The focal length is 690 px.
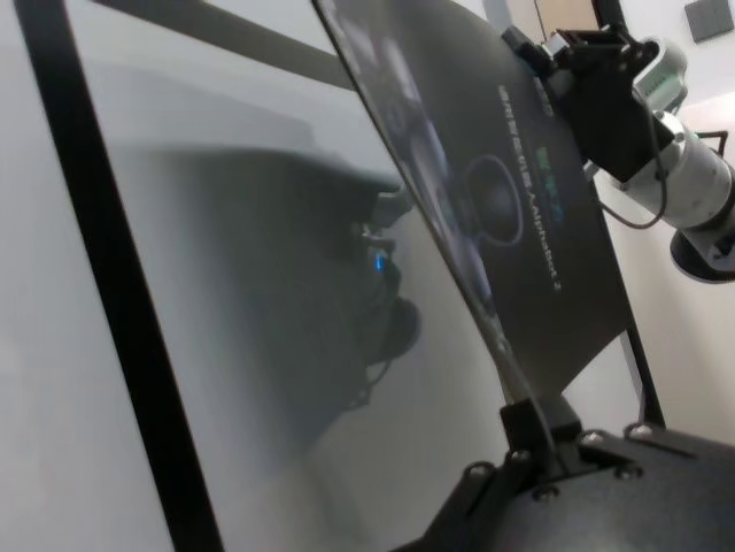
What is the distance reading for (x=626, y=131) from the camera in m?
0.550
